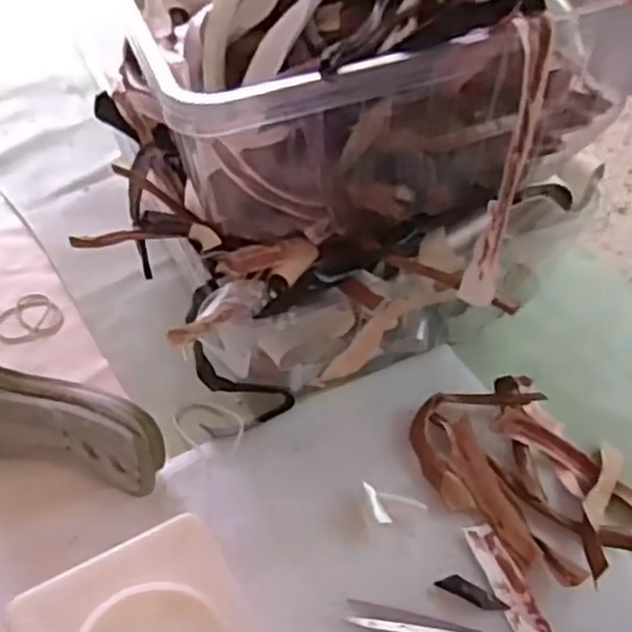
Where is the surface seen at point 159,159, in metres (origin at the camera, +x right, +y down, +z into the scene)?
(-0.105, -0.096, 0.493)

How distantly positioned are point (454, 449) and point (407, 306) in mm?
96

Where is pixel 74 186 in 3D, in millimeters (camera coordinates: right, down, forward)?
(-217, -108, 658)

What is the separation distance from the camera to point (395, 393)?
1.640 ft

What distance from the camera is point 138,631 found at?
27.4 cm

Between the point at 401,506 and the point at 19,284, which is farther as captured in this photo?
the point at 19,284

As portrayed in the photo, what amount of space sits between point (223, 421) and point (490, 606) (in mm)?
204

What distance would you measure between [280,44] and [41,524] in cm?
30.6

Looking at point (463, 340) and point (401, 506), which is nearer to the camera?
point (401, 506)

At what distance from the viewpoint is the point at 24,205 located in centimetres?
63.4

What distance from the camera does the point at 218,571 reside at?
0.969ft

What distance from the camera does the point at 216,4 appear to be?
441 millimetres

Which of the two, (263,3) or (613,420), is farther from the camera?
(613,420)

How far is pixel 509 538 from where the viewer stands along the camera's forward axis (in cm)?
42.6

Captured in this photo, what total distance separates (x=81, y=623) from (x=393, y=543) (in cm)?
20.8

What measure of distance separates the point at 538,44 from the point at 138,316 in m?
0.319

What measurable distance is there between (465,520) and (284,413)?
138mm

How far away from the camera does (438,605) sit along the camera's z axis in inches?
15.57

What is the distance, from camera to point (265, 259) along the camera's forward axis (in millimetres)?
426

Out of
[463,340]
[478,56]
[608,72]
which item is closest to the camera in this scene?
[478,56]

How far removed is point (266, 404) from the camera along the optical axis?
50.2 cm

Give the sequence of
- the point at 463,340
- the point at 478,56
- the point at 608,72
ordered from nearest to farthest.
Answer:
the point at 478,56
the point at 608,72
the point at 463,340

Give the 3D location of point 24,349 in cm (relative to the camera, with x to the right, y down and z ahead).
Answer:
(-21.8, 2.7, 52.1)
